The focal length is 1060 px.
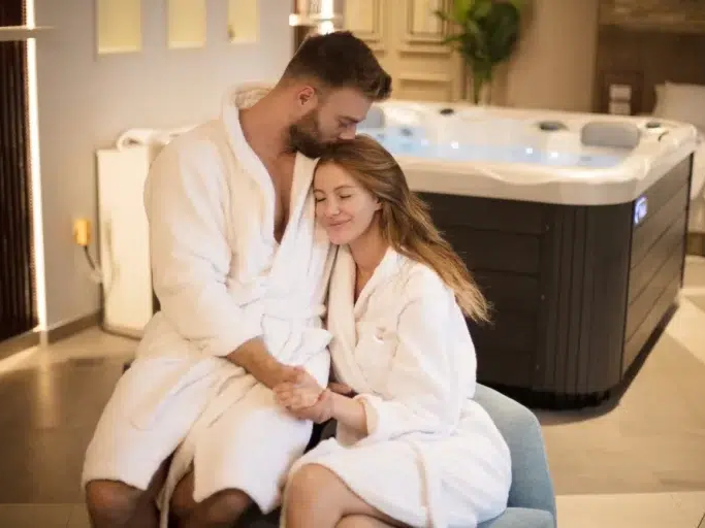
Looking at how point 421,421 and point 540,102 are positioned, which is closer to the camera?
point 421,421

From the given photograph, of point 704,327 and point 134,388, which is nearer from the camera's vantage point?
point 134,388

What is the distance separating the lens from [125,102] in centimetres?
416

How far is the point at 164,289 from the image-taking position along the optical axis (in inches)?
73.1

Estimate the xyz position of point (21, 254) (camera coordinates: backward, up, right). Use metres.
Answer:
(-3.77, 0.03, -1.18)

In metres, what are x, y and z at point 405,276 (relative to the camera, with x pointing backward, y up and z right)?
(-1.84, -0.02, 0.09)

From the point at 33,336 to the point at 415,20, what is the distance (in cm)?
407

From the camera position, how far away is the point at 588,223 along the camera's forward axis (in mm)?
3146

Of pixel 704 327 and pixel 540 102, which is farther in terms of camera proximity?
pixel 540 102

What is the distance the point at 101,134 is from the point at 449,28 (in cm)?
356

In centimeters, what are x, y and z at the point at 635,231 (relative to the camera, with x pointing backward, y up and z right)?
(-333, 10, 89)

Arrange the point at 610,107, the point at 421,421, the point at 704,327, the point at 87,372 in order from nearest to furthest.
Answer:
the point at 421,421
the point at 87,372
the point at 704,327
the point at 610,107

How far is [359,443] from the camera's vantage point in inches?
67.0

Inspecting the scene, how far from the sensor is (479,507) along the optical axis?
1689 mm

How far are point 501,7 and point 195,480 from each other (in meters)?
5.54

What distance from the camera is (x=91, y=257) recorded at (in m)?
4.04

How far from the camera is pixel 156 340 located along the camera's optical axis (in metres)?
1.87

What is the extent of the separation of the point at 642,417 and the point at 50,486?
1796 millimetres

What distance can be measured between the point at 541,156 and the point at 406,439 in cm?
327

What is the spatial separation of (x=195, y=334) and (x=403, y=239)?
405mm

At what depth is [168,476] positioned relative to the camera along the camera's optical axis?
1.77 metres

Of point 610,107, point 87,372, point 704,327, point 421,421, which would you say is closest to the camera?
point 421,421

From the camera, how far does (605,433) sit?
3200mm
